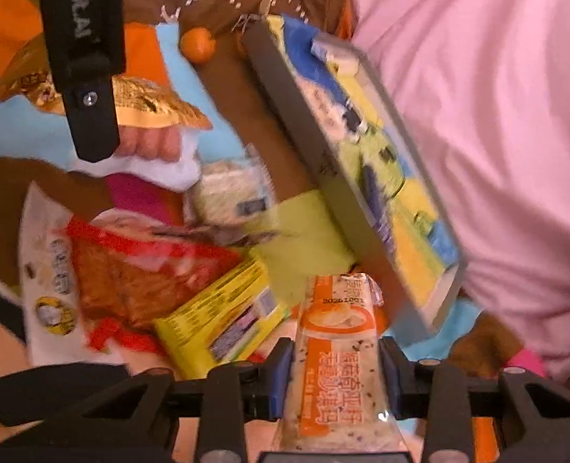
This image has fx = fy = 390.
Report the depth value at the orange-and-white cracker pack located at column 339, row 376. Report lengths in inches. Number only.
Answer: 4.3
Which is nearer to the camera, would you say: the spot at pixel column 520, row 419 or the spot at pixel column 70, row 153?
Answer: spot at pixel column 520, row 419
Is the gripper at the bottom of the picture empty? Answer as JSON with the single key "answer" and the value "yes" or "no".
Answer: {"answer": "no"}
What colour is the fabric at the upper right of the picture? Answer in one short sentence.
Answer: The fabric is pink.
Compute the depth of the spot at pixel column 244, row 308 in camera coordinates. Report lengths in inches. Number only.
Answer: 9.5
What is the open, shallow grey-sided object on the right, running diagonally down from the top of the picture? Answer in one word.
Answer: Box
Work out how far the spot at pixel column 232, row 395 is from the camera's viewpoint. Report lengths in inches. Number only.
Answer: 3.1
